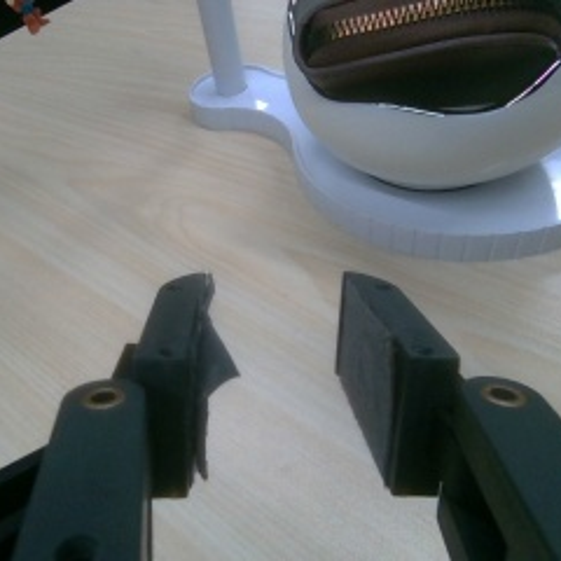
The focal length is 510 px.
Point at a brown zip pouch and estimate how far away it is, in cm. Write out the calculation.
Position in the image: (431, 54)
Endpoints: (295, 56), (559, 56)
Apparent span = 559 - 295 = 264 px
Actual span ≈ 8.6 cm
Depth = focal length × actual span / apparent span = 510 × 8.6 / 264 = 16.6 cm
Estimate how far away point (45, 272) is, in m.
0.267
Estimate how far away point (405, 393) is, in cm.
7.5
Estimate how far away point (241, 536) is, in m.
0.162
